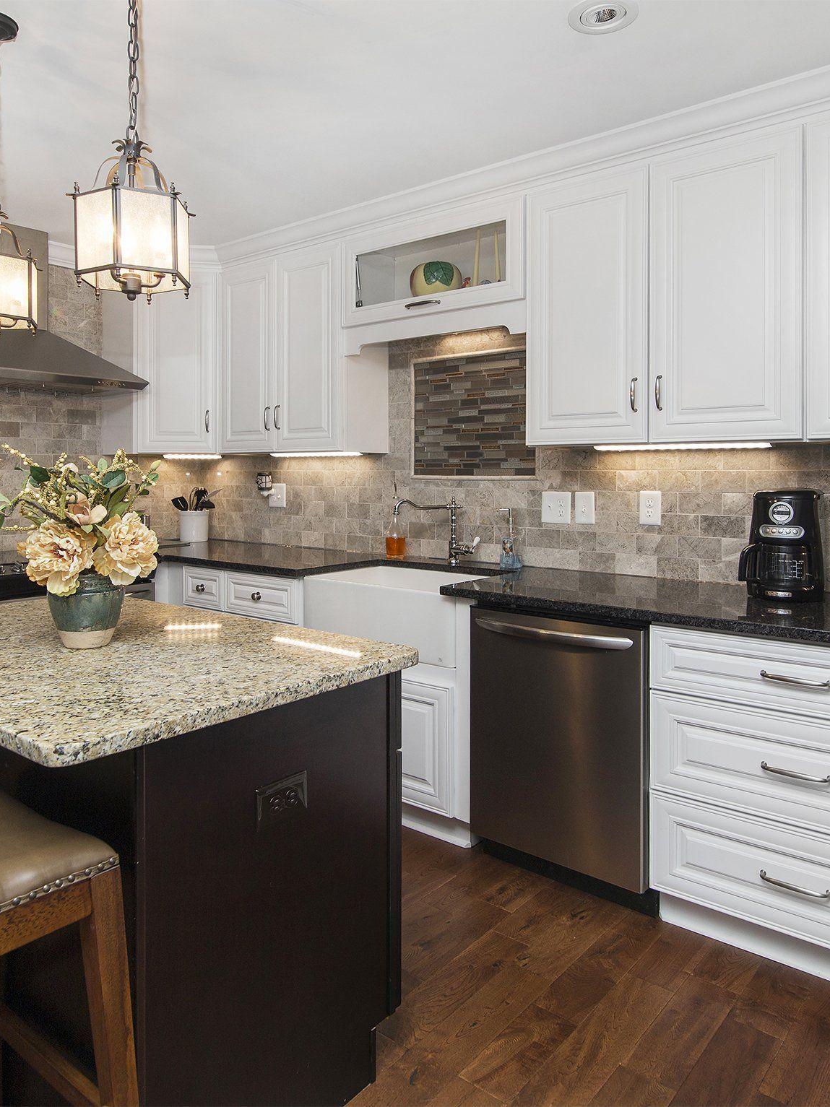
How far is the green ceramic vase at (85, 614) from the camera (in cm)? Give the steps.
Endpoints: (47, 598), (123, 598)
Actual size ≈ 16.1 cm
Size in the image = 123 - 47 = 76 px
Focal length ≈ 810 px
Depth = focal length · actual size / size in the image = 810 · 16.1 / 76 = 171.6 cm
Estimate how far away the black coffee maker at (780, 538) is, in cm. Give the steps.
Endpoints: (780, 490), (780, 600)
Actual size ≈ 32.4 cm
Size in the image = 600 - 490 = 110 px
Depth = focal length · actual size / size in the image = 810 · 32.4 / 110 = 238.6 cm
